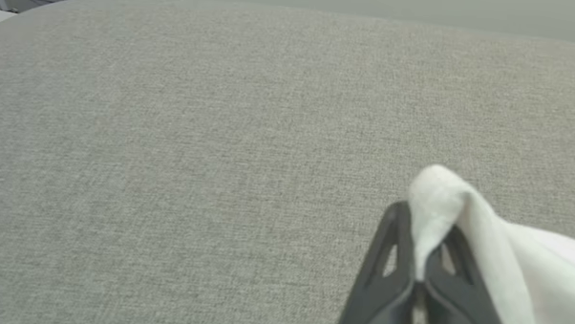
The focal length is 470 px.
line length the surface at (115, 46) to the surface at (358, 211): 23.3 cm
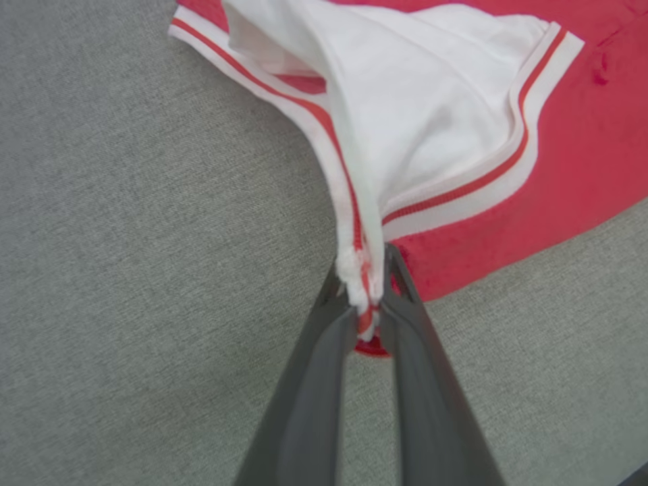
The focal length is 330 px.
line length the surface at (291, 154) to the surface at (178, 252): 6.3 cm
